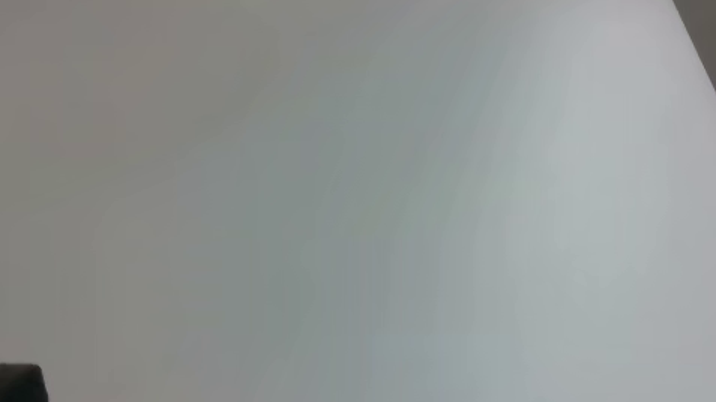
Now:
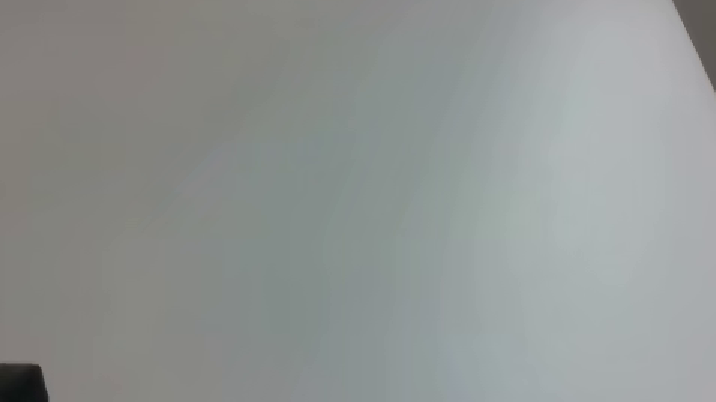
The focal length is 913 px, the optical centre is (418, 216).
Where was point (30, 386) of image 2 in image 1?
on the gripper
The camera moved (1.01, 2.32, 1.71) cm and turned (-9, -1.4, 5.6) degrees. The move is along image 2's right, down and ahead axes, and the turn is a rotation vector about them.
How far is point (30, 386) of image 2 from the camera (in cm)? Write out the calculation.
Match in image 1: it moves with the camera, so can't triangulate
Depth ≈ 11.2 cm
